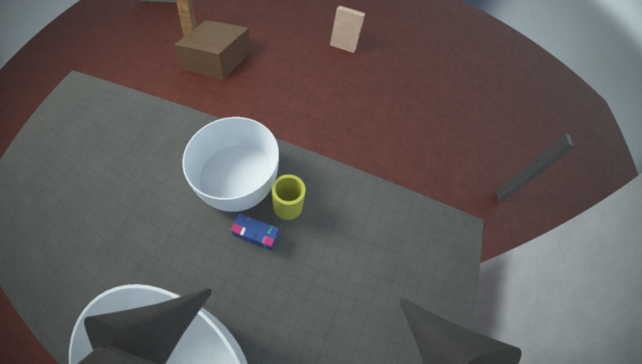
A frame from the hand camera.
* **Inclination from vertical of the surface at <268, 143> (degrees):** 5
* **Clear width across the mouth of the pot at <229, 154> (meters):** 0.133
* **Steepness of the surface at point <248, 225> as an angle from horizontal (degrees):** 0
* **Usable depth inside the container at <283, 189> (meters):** 0.053
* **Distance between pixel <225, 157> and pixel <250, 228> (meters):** 0.140
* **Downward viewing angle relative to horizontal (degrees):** 60
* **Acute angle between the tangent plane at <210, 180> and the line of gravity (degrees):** 90
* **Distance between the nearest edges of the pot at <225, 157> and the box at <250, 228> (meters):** 0.006
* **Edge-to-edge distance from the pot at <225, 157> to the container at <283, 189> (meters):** 0.006
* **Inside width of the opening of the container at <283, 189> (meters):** 0.035
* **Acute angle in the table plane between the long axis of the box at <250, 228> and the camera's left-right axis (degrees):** 18
